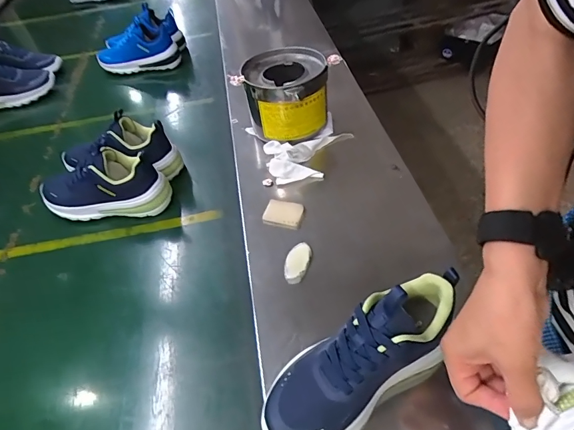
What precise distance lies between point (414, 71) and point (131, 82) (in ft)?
4.77

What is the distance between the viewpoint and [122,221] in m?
0.62

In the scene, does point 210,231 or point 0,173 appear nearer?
point 210,231

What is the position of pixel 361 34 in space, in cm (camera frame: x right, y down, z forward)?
(33.8, -82.0, 176.1)

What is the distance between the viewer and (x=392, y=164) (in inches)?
24.07

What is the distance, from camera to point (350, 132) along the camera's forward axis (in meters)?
0.67

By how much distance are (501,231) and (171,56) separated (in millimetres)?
860

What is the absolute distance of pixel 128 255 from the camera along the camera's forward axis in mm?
568

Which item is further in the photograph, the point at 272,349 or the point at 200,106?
the point at 200,106

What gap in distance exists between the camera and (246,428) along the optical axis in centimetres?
40.3

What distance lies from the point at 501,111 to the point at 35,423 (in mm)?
561

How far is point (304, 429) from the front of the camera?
332mm

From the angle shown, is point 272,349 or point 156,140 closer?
point 272,349

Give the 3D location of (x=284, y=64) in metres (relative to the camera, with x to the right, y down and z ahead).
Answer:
(-0.004, -0.261, 0.670)

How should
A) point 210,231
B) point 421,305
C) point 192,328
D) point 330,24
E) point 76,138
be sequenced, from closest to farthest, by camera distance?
point 421,305 → point 192,328 → point 210,231 → point 76,138 → point 330,24

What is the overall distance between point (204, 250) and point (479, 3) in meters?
1.79

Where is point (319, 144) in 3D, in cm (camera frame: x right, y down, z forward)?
(5.6, -11.9, 65.4)

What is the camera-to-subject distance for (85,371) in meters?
0.46

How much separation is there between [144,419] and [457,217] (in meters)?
1.19

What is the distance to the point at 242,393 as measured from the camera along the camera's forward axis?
0.43 metres

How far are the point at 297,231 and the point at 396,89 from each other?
1.58m

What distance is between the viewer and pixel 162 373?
0.45 meters

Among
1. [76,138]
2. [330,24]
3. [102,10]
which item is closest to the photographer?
[76,138]
